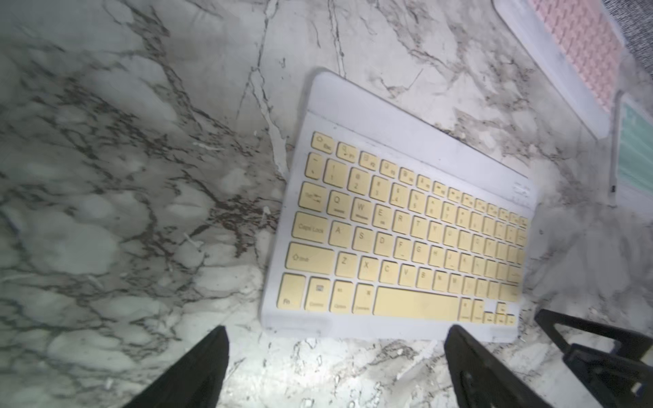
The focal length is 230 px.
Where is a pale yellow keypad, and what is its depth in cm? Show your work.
Location: (316, 160)
Edge pixels: (312, 178), (317, 154)
Size in pixels = sqrt((317 - 312)**2 + (178 - 154)**2) = 25 px
Real size ~ 1.4 cm
Distance = focal length * real size / size in pixels = 230 * 1.4 / 25 = 12.9 cm
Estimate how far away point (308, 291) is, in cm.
13.9
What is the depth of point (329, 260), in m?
0.144
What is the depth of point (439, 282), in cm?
18.4
